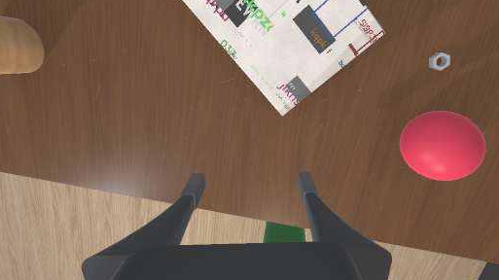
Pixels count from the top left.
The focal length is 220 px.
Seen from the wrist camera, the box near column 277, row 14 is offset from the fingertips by 20 mm to the right.
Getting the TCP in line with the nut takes 164 mm to the right and 87 mm up.
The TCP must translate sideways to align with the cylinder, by 203 mm to the left.
